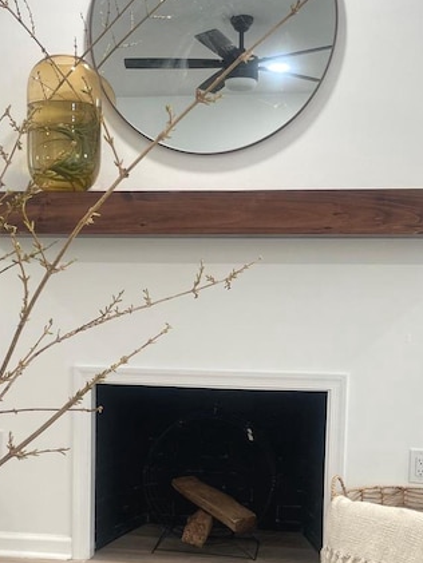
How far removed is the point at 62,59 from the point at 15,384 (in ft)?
3.57

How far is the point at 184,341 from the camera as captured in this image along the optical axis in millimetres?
2878

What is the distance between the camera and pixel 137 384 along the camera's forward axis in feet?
9.56

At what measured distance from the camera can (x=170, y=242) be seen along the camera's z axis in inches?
113

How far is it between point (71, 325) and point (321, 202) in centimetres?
94

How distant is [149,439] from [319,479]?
2.32 feet

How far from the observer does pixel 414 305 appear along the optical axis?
2781 millimetres

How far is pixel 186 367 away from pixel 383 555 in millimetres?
920

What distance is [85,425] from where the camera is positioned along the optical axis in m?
2.93

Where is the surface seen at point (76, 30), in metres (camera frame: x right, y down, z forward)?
(-0.45, -0.83, 2.95)

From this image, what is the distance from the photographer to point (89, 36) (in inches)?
115

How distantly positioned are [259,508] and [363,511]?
3.29ft

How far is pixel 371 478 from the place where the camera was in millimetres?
2782

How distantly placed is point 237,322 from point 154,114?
740mm

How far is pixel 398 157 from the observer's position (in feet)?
9.15

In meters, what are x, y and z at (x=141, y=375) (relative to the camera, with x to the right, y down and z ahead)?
(-0.24, 0.32, 2.90)

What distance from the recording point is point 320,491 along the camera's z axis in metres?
3.04

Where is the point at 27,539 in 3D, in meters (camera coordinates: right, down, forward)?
(-0.65, 0.91, 2.94)
